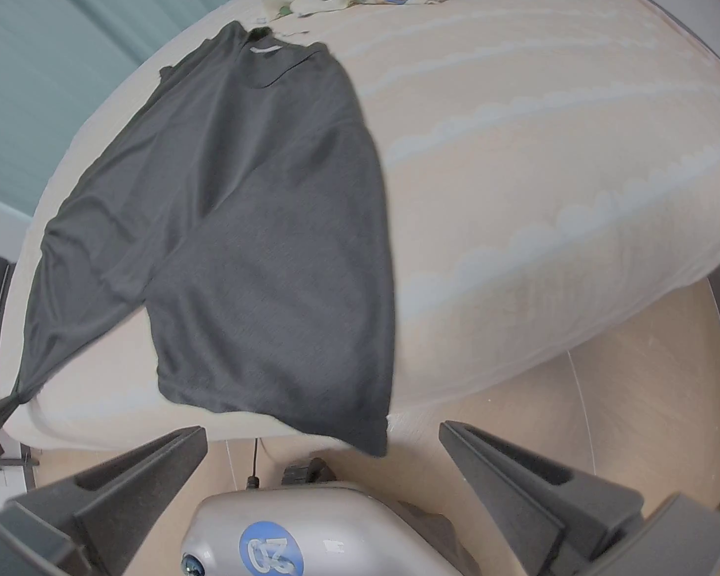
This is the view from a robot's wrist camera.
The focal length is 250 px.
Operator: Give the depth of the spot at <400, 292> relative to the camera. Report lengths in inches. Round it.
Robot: The spot at <400, 292> sits about 5 inches away.
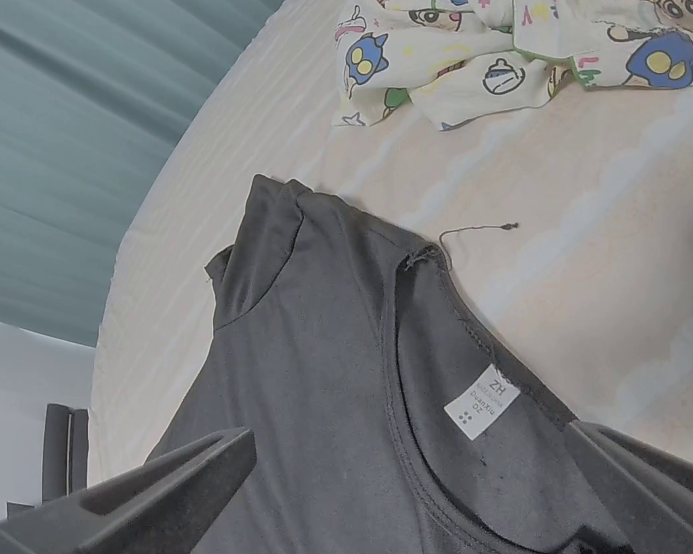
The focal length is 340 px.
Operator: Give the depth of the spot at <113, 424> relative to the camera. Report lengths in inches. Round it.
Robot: The spot at <113, 424> sits about 26 inches away.
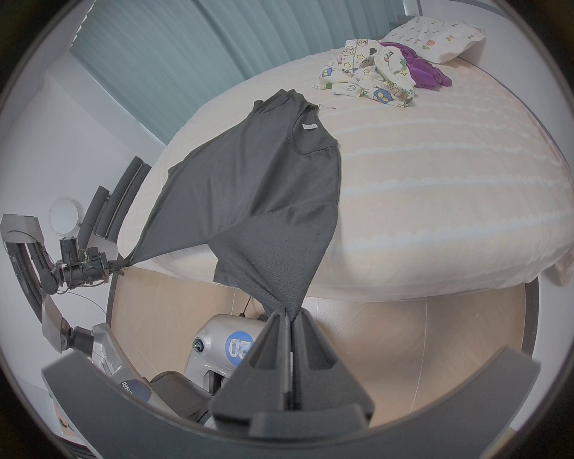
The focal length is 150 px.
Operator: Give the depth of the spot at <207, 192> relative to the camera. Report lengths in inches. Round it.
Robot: The spot at <207, 192> sits about 13 inches away.
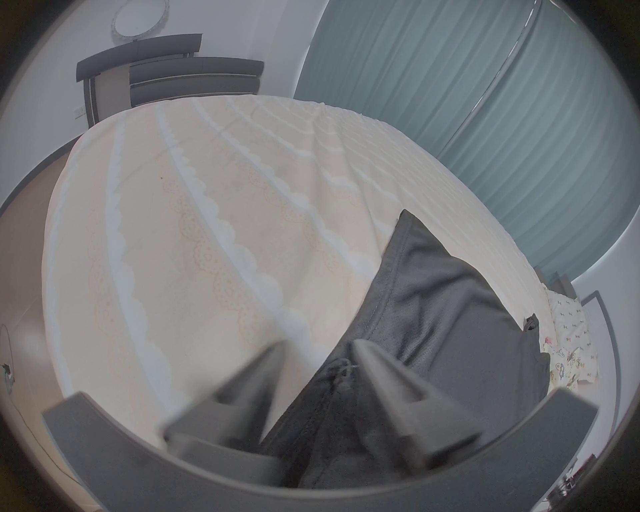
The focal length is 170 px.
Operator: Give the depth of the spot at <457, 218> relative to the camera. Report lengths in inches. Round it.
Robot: The spot at <457, 218> sits about 13 inches away.
